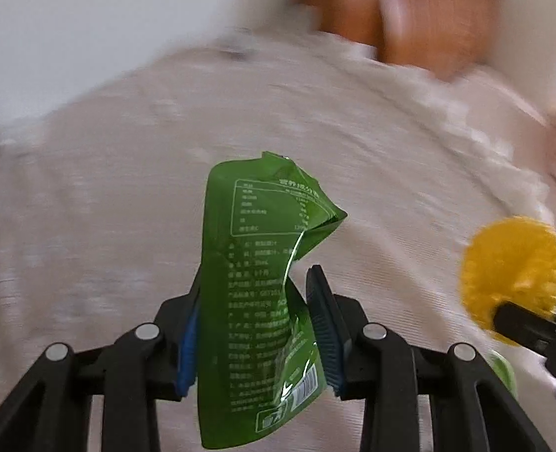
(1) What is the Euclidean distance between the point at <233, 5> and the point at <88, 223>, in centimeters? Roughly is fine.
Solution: About 41 centimeters
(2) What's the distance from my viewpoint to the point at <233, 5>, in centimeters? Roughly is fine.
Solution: About 40 centimeters
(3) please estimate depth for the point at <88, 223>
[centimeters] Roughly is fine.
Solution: About 25 centimeters
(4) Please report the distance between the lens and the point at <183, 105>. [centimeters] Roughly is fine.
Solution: About 34 centimeters
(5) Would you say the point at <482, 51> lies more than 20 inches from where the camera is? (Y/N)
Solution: Y
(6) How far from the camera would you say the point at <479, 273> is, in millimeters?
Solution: About 141 millimeters
